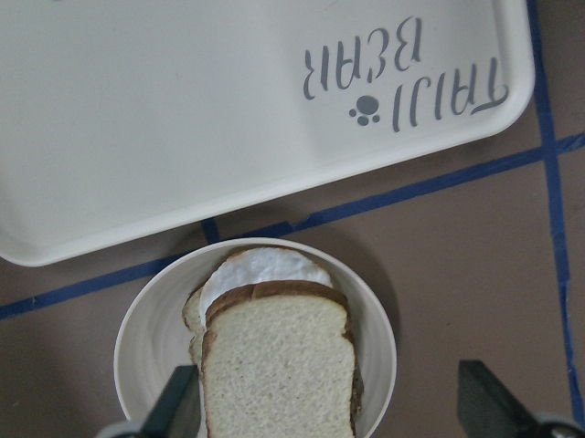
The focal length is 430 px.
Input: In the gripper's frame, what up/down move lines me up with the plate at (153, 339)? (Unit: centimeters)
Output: Down 4.8 cm
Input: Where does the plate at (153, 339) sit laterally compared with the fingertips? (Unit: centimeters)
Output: Left 11.6 cm
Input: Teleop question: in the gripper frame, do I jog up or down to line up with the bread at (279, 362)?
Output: Down
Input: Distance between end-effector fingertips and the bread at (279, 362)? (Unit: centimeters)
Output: About 12.7 cm
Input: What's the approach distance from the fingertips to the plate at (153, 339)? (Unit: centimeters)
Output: About 14.7 cm
